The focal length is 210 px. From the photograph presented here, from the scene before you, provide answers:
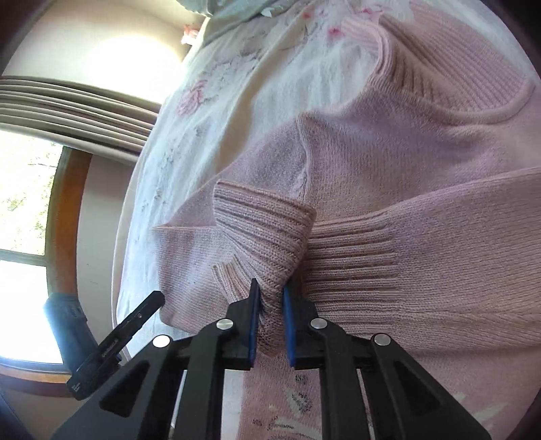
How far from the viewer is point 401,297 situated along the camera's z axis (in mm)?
110

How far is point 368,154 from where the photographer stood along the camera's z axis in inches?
5.34

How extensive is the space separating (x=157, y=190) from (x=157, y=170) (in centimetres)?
4.3

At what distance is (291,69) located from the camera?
0.630ft

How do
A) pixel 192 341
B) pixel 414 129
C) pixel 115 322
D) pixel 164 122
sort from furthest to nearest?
pixel 115 322 > pixel 164 122 > pixel 414 129 > pixel 192 341

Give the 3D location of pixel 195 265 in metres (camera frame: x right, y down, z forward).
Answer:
(-0.081, 0.038, 0.213)

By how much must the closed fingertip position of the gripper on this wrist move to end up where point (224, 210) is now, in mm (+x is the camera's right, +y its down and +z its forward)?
(-31, -50, 6)

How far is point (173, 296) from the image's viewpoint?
223 millimetres

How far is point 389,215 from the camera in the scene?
118 millimetres

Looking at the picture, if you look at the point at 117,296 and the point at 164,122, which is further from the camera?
the point at 117,296

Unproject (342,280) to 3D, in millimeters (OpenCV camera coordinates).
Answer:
(49, 34, 132)

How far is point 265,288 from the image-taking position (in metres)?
0.114

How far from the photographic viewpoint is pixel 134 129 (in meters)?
0.792

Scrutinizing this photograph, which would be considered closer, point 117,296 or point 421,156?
point 421,156

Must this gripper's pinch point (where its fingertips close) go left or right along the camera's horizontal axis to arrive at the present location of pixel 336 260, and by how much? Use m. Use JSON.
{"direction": "right", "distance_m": 0.044}

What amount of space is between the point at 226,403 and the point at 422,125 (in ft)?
1.129

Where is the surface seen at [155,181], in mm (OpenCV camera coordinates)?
(-207, -88, 327)

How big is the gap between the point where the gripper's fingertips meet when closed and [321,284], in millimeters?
36

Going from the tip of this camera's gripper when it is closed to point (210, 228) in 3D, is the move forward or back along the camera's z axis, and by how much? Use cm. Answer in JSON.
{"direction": "forward", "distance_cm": 8.4}

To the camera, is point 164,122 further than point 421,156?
Yes

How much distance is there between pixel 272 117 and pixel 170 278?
0.221 m

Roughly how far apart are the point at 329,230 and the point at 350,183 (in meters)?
0.040

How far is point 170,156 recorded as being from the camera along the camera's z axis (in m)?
0.309

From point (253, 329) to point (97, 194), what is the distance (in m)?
1.143

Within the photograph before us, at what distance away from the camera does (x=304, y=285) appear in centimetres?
14.5

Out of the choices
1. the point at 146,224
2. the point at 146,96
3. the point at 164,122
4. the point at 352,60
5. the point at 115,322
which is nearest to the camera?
the point at 352,60

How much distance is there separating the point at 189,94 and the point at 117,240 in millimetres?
406
